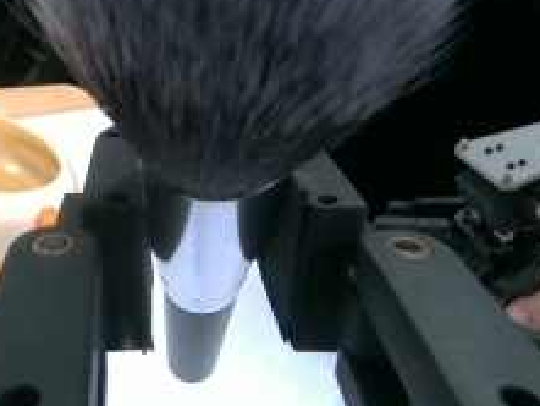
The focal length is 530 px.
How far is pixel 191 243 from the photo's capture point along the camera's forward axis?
0.096m

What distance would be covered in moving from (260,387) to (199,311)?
0.234 meters

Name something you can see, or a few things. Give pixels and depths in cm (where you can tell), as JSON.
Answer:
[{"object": "silver ferrule", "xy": [206, 260], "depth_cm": 10.0}, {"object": "bristles", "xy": [240, 35]}]

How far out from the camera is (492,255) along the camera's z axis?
0.364 metres

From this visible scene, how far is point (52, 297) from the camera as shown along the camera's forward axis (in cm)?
6.4

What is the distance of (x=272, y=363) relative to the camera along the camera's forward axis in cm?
36.0

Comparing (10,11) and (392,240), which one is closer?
(392,240)

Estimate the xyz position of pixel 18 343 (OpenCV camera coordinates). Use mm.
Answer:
(-28, 16, 56)

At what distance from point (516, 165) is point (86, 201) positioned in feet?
1.020

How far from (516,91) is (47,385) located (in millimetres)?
1219

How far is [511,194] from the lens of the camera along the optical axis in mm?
348

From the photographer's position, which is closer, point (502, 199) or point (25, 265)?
point (25, 265)

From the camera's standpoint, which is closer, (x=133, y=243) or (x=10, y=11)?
(x=133, y=243)

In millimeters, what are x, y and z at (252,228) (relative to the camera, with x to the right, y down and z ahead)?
(-3, 5, 99)

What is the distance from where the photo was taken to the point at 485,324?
0.069 metres

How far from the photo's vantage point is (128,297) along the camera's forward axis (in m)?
0.088

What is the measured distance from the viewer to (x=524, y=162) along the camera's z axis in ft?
1.130

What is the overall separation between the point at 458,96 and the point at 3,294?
3.925ft
